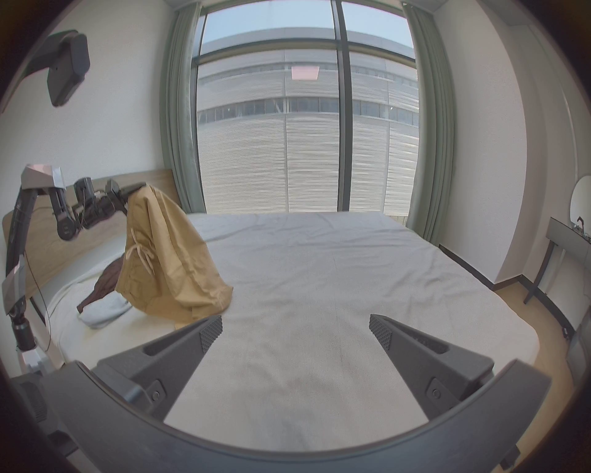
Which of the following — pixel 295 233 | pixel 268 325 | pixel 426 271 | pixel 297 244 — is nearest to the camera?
pixel 268 325

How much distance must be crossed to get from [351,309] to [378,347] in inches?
4.86

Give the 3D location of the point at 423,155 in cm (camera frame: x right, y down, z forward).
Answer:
(116.2, -73.9, 108.8)

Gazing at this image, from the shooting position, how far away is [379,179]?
133.5 cm

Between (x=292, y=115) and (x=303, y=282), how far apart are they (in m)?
1.442

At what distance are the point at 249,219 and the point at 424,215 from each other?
1.624 metres

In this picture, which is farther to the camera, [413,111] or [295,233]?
[413,111]

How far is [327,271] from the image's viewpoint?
0.567 meters

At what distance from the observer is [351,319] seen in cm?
36.2

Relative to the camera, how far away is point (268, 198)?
151.5 centimetres

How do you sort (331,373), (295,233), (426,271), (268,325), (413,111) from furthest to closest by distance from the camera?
1. (413,111)
2. (295,233)
3. (426,271)
4. (268,325)
5. (331,373)

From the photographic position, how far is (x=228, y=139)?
1.303m

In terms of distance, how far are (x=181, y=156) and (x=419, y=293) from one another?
1857 mm

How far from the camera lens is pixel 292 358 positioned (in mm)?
280

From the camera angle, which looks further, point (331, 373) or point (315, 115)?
point (315, 115)

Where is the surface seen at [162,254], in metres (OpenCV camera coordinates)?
(-0.356, 0.046, 0.348)

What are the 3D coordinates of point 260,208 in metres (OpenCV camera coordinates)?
(-0.341, -0.288, 1.550)

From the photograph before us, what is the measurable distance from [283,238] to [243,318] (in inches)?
20.35

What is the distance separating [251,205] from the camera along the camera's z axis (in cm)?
154.2

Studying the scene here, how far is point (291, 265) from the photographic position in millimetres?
612

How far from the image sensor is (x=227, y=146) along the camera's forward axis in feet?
4.356

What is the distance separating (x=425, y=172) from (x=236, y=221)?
169.5 centimetres

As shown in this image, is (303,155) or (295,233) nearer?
(295,233)
